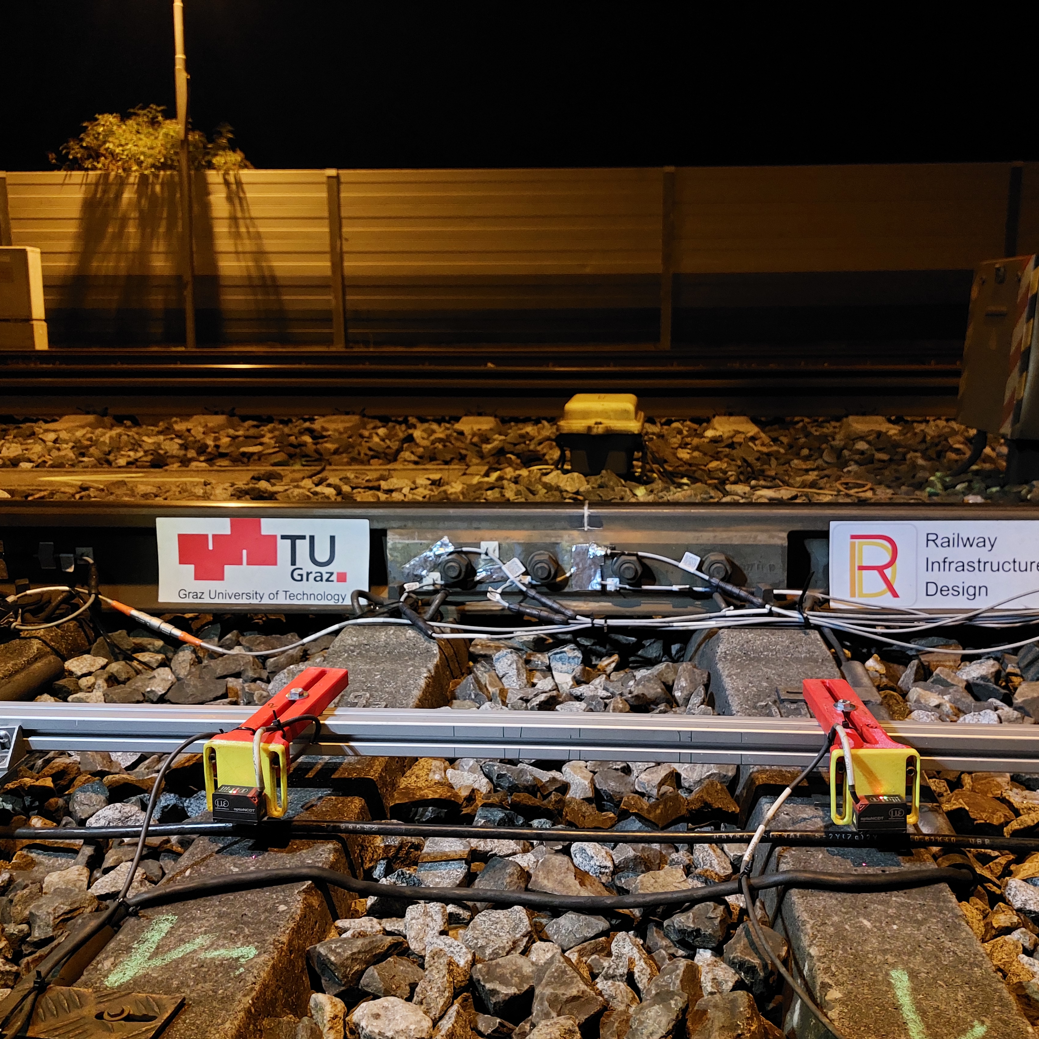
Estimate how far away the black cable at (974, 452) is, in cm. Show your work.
Opposite edges: (986, 431), (955, 477)
Actual size ≈ 17.4 cm
Size in pixels = √((986 - 955)² + (477 - 431)²) = 55 px
Focal length ≈ 970 px
Distance = focal length × actual size / size in pixels = 970 × 17.4 / 55 = 306.9 cm
